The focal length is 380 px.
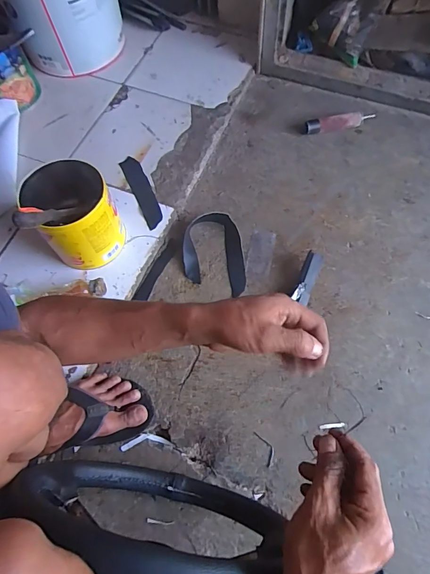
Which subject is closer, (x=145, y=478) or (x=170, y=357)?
(x=145, y=478)

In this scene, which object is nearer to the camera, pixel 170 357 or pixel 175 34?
pixel 170 357

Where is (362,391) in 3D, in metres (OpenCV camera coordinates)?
(0.256, 0.180, 0.652)

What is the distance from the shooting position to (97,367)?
68.2 centimetres

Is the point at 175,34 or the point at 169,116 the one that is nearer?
the point at 169,116

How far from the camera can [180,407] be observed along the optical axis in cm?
65.7

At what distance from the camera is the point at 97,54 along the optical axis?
3.026 feet

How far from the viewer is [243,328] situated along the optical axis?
36.0cm

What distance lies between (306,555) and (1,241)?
2.465 feet

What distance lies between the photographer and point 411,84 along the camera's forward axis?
2.978 ft

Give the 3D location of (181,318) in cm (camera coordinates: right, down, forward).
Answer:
(-3.4, 3.2, 38.2)

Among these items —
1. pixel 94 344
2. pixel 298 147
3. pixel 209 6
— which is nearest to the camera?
pixel 94 344

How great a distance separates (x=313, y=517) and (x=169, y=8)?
4.004 feet

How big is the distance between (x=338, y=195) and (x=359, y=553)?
2.248 feet

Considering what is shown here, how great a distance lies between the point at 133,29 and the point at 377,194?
0.773 m

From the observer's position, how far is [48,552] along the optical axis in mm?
246

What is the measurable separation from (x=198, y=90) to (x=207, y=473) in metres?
0.851

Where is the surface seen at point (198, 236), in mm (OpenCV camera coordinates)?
(-36, -110, 813)

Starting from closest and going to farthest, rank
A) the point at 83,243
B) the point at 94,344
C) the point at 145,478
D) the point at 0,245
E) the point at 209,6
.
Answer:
the point at 94,344
the point at 145,478
the point at 83,243
the point at 0,245
the point at 209,6

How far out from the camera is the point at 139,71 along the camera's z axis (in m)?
0.971

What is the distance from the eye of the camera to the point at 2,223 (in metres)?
0.773

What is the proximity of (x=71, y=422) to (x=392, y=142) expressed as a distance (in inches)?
34.77

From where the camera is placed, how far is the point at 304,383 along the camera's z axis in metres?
0.665
